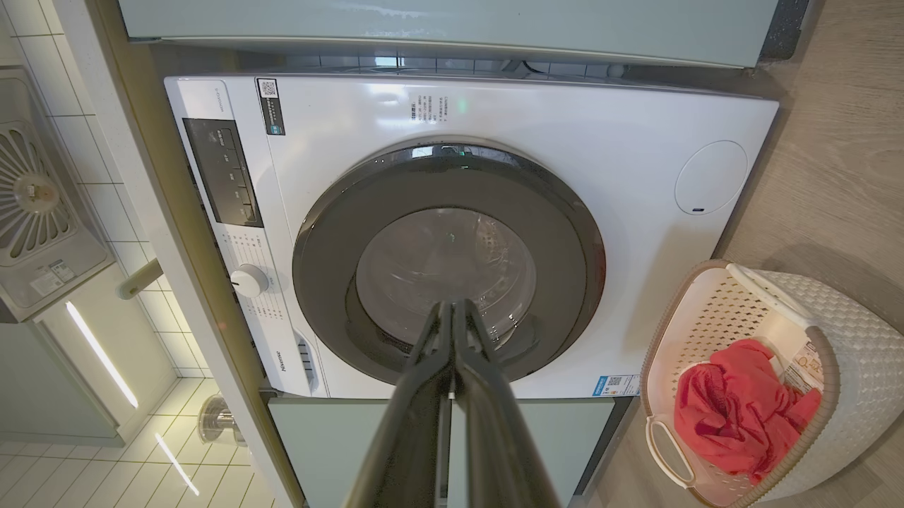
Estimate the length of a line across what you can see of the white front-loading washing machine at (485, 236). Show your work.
Actual span ~ 81.2 cm
Edges: (215, 236), (720, 236)
Apparent span = 720 - 215 = 505 px
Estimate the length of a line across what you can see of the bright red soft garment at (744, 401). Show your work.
Actual span ~ 14.8 cm
Edges: (699, 455), (772, 369)
Apparent span = sqrt((772 - 699)**2 + (455 - 369)**2) = 113 px
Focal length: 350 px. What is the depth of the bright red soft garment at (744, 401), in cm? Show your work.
Distance = focal length * actual span / apparent span = 350 * 14.8 / 113 = 45.8 cm
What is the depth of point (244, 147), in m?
0.464
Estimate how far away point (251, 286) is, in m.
0.571
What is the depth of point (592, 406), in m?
0.763
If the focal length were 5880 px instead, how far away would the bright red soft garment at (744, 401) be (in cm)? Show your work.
Distance = focal length * actual span / apparent span = 5880 * 14.8 / 113 = 770.1 cm
